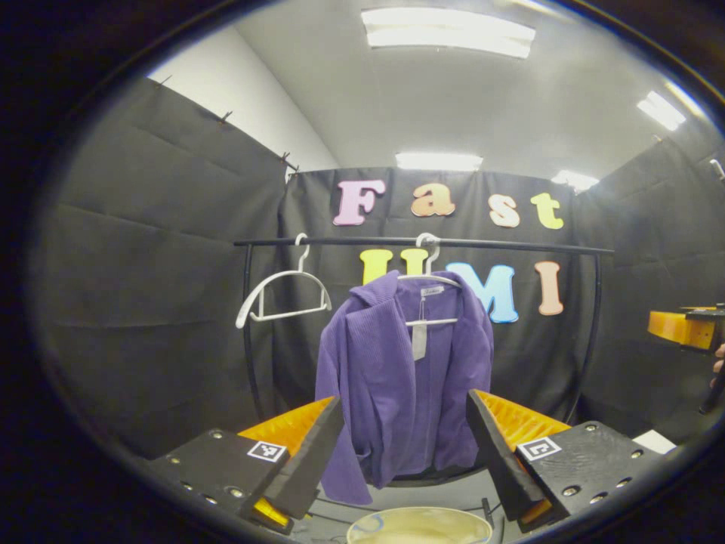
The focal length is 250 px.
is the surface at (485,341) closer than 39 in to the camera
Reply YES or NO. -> YES
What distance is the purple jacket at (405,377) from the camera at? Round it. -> 38 cm
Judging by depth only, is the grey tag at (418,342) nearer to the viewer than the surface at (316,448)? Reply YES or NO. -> NO
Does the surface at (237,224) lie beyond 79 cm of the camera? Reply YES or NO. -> YES
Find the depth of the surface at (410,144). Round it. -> 245 cm
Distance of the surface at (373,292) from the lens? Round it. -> 40 cm
